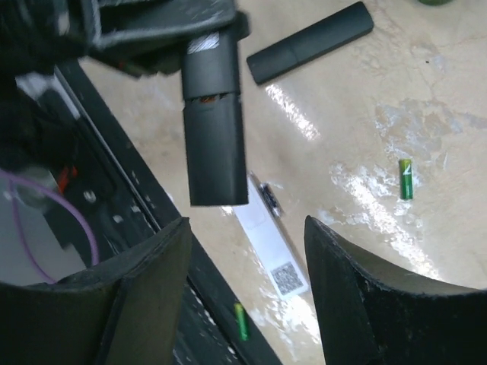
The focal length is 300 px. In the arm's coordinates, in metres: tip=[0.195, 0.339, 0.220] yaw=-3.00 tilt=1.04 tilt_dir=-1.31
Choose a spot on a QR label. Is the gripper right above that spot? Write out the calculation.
QR label: at (284, 275)
Spot straight below the gripper: (284, 227)
Error right in the picture ≈ 0.002 m
Error up in the picture ≈ -0.052 m
Picture right, in the arm's axes = (cos(yaw), sin(yaw)) = (cos(-3.00), sin(-3.00)) = (-0.990, -0.141)
Picture up, in the arm's axes = (-sin(yaw), cos(yaw)) = (0.141, -0.990)
Move = error right · picture right + error up · picture up = 0.002 · (-0.990, -0.141) + (-0.052) · (0.141, -0.990) = (-0.009, 0.051) m
New position = tip + move = (0.195, 0.339) + (-0.009, 0.051) = (0.186, 0.390) m
Distance to move = √((-0.009)² + 0.051²) = 0.052 m
Lined up (within 0.02 m)? 0.052 ≥ 0.02, so no
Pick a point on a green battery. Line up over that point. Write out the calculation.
Green battery: at (405, 163)
Spot straight below the gripper: (284, 227)
Error right in the picture ≈ 0.132 m
Error up in the picture ≈ 0.066 m
Picture right, in the arm's axes = (cos(yaw), sin(yaw)) = (cos(-3.00), sin(-3.00)) = (-0.990, -0.141)
Picture up, in the arm's axes = (-sin(yaw), cos(yaw)) = (0.141, -0.990)
Move = error right · picture right + error up · picture up = 0.132 · (-0.990, -0.141) + 0.066 · (0.141, -0.990) = (-0.121, -0.084) m
New position = tip + move = (0.195, 0.339) + (-0.121, -0.084) = (0.074, 0.255) m
Distance to move = √((-0.121)² + (-0.084)²) = 0.147 m
Lined up before the move (within 0.02 m)? 0.147 ≥ 0.02, so no
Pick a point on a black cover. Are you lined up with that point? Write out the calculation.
Black cover: at (352, 22)
Spot straight below the gripper: (284, 227)
Error right in the picture ≈ 0.086 m
Error up in the picture ≈ 0.232 m
Picture right, in the arm's axes = (cos(yaw), sin(yaw)) = (cos(-3.00), sin(-3.00)) = (-0.990, -0.141)
Picture up, in the arm's axes = (-sin(yaw), cos(yaw)) = (0.141, -0.990)
Move = error right · picture right + error up · picture up = 0.086 · (-0.990, -0.141) + 0.232 · (0.141, -0.990) = (-0.052, -0.242) m
New position = tip + move = (0.195, 0.339) + (-0.052, -0.242) = (0.143, 0.097) m
Distance to move = √((-0.052)² + (-0.242)²) = 0.248 m
Lined up (within 0.02 m)? 0.248 ≥ 0.02, so no
